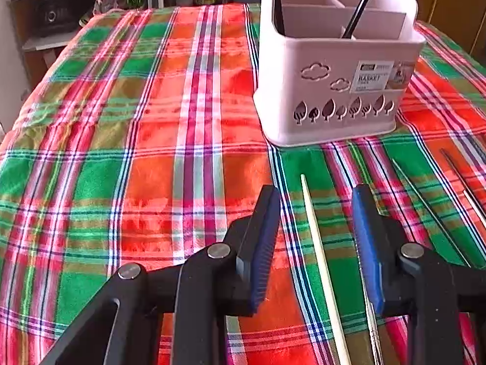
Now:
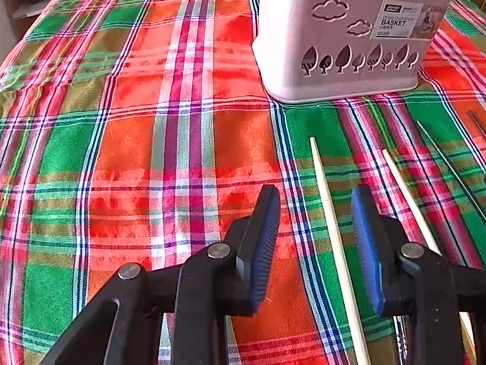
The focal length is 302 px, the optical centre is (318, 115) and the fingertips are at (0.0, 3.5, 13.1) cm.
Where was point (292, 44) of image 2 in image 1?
[285, 100]
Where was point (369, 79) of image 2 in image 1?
[351, 125]
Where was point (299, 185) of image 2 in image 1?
[291, 212]
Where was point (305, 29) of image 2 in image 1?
[296, 88]
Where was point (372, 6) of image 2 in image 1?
[350, 67]
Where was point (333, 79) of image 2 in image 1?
[320, 126]
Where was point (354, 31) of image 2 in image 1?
[336, 87]
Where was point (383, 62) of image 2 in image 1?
[363, 110]
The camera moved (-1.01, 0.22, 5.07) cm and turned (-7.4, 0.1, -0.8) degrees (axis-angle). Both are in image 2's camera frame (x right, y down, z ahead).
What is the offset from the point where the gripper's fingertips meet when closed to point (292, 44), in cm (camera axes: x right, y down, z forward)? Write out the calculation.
Match in image 1: (285, 100)
Lens distortion: small
With the camera's turn undone = (285, 100) rotated by (7.4, -0.1, 0.8) degrees = (284, 60)
Disparity in y = 60 - 44 = 16 px
Pixels from centre = 60 - 115 = -55 px
Depth = (focal length * move down - pixels from centre * move ahead) / disparity = (302 * 0.22 - (-55) * 5.07) / 16 = (66.44 - (-278.85)) / 16 = 345.29 / 16 = 21.6 cm
Right of the camera = (x - centre x) * depth / focal length = (292 - 318) * 21.6 / 302 = -1.9 cm
Down from the camera = (y - centre y) * depth / focal length = (44 - 115) * 21.6 / 302 = -5.1 cm
Offset = (right, down, depth) - fingertips = (-1.9, -5.1, 21.6) - (0.0, 3.5, 13.1) = (-1.9, -8.6, 8.5) cm
Between the fingers? no
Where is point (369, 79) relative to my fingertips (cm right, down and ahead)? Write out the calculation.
Match in image 1: (351, 125)
Lens distortion: too large to triangulate
Depth by eye ≈ 25.7 cm
Right of the camera = (x - centre x) * depth / focal length = (369 - 318) * 25.7 / 302 = 4.3 cm
Down from the camera = (y - centre y) * depth / focal length = (79 - 115) * 25.7 / 302 = -3.1 cm
Offset = (right, down, depth) - fingertips = (4.3, -3.1, 25.7) - (0.0, 3.5, 13.1) = (4.3, -6.6, 12.6) cm
Between the fingers? no
